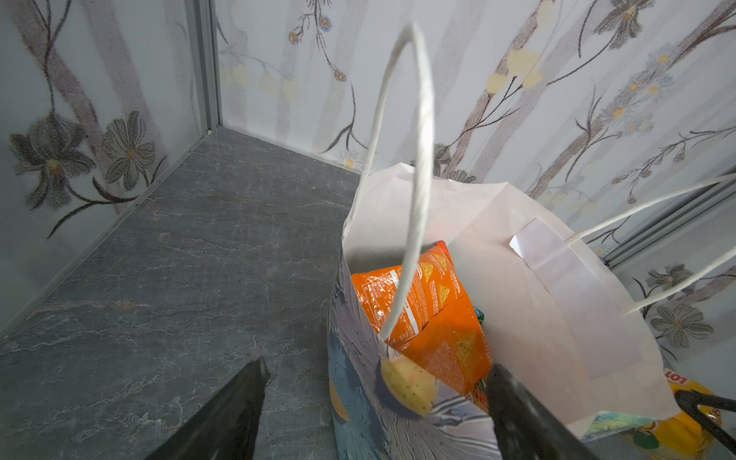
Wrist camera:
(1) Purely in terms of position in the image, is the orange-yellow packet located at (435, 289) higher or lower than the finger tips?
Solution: higher
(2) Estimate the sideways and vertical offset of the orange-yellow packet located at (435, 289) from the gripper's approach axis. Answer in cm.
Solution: 5.4 right; 5.7 down
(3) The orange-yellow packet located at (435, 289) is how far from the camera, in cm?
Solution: 22.3
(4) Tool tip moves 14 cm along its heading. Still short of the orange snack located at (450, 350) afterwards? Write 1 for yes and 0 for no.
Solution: 0
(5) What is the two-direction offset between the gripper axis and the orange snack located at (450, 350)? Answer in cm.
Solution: 6.5 right; 9.5 down
